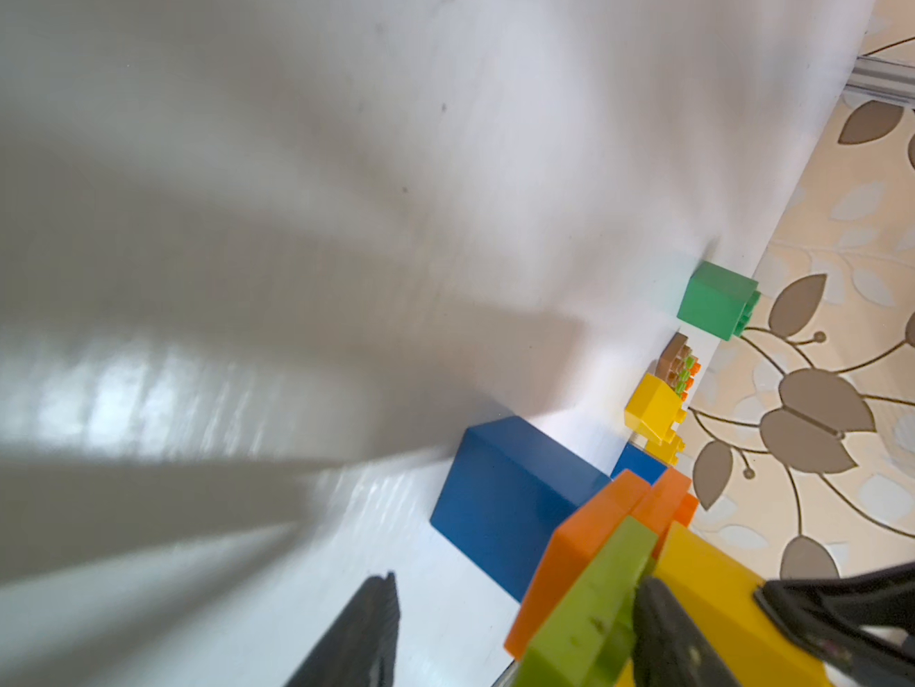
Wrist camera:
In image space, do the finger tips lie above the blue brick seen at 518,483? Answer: no
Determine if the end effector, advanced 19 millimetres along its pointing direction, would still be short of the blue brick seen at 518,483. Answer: yes
